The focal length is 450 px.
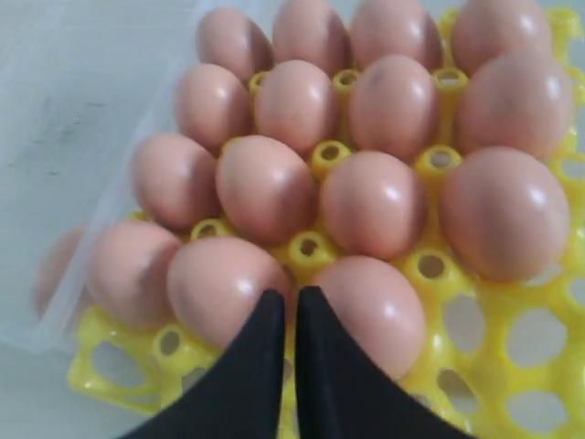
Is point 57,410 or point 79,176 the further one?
point 79,176

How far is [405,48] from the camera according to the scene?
0.550 feet

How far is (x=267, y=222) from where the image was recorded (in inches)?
5.95

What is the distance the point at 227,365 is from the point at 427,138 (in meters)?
0.107

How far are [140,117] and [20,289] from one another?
135 millimetres

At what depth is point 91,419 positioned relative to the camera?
0.217 meters

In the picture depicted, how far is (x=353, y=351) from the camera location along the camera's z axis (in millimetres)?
85

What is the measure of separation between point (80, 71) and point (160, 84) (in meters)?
0.087

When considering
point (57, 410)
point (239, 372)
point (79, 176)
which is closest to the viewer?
point (239, 372)

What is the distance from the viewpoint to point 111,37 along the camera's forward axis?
0.399m

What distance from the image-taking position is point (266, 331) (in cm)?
9.2

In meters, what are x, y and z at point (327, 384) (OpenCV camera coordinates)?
(0.006, 0.030, 0.074)

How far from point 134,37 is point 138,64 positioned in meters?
0.039

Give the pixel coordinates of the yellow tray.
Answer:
(96,327)

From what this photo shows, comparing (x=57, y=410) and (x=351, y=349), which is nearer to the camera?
(x=351, y=349)

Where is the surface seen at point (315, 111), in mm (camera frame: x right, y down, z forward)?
(9, -32, 164)

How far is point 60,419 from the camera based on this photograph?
0.221 metres

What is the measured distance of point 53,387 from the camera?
0.745 ft
